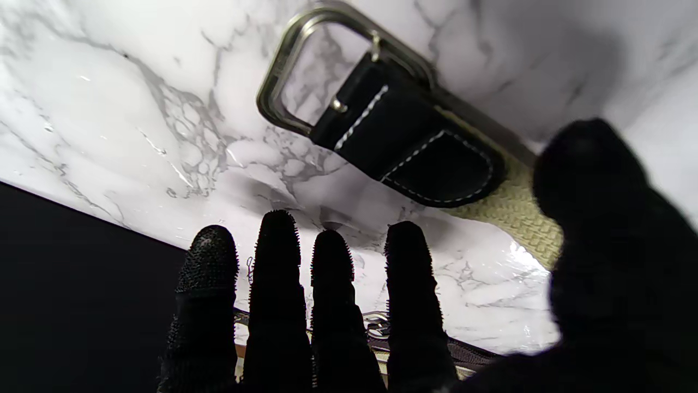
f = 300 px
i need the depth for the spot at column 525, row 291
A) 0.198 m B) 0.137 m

A

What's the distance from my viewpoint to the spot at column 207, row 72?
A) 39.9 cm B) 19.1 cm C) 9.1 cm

C

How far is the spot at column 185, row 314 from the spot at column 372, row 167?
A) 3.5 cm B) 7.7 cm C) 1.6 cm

B

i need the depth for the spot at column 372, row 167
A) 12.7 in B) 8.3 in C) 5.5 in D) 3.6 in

D

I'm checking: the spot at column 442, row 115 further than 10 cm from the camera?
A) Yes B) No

B

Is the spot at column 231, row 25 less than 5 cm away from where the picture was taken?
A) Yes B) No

B

